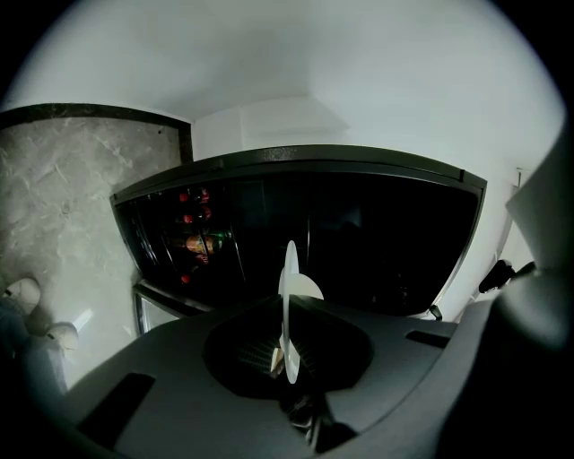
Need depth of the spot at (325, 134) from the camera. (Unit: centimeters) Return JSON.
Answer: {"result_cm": 58.0}
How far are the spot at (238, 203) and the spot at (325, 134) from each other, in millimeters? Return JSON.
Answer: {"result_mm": 545}
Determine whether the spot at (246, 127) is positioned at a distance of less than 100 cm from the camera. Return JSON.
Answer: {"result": true}
